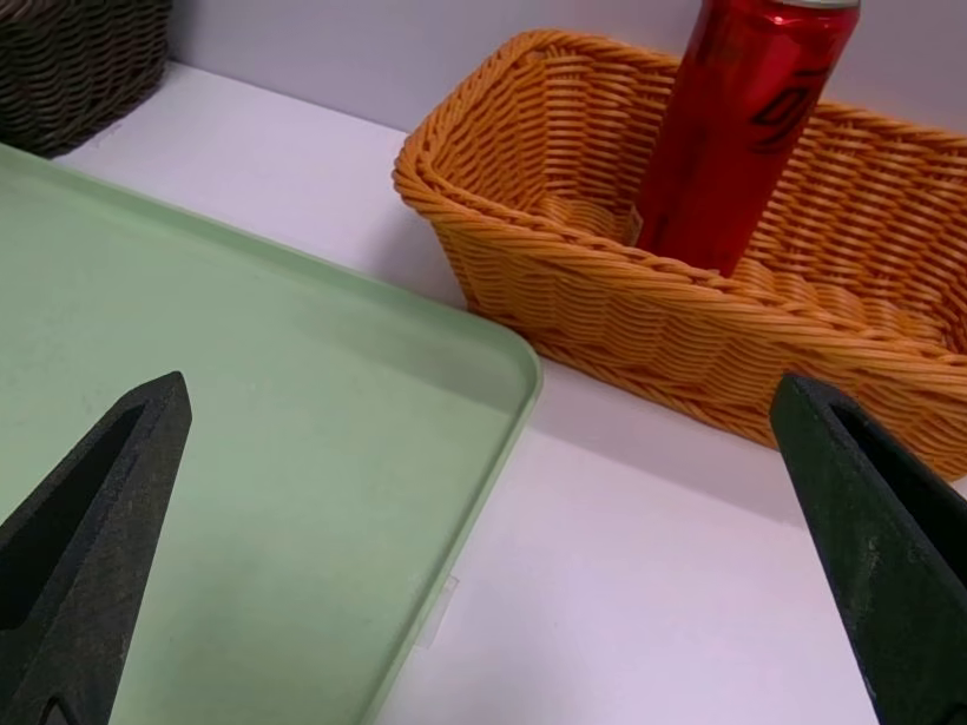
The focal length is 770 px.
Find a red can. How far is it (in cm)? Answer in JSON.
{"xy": [764, 43], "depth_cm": 27.8}
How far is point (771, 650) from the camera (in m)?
0.271
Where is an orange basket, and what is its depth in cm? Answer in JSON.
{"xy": [942, 281], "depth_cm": 38.2}
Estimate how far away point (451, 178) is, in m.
0.340
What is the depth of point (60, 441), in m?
0.305
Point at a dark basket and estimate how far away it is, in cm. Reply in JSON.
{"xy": [25, 72], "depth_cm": 39.3}
